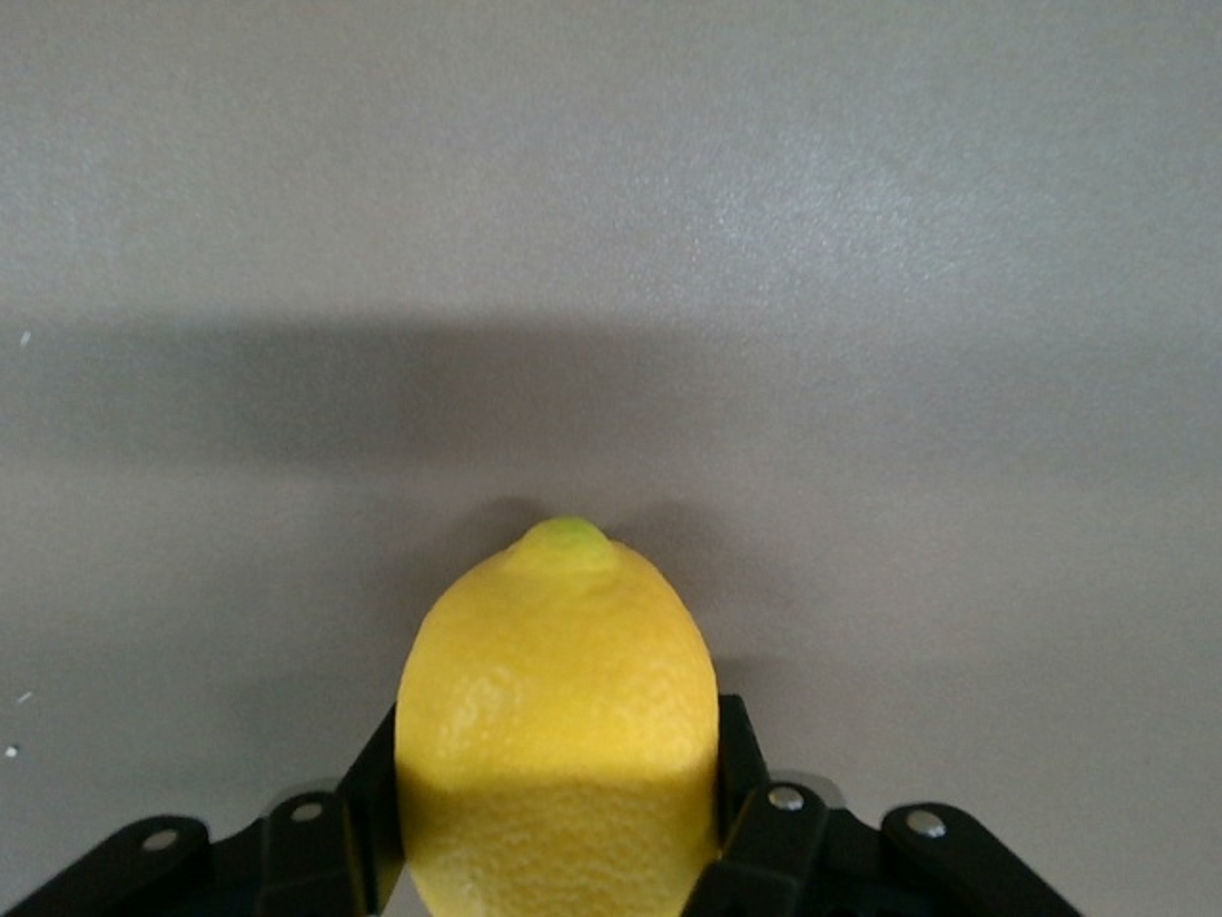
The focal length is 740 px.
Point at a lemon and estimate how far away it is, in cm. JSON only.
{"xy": [558, 715], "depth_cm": 11.2}
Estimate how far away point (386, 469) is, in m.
0.16
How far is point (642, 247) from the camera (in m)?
0.15
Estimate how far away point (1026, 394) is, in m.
0.15
